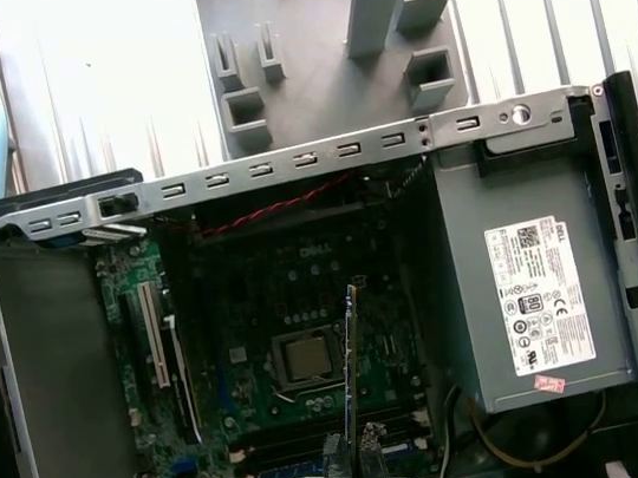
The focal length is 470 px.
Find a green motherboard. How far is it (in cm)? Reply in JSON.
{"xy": [225, 419], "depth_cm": 38.4}
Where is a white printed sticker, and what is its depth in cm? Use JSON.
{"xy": [540, 295], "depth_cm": 24.1}
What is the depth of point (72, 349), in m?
0.332
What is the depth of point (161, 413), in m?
0.385
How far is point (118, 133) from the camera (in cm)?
39.9
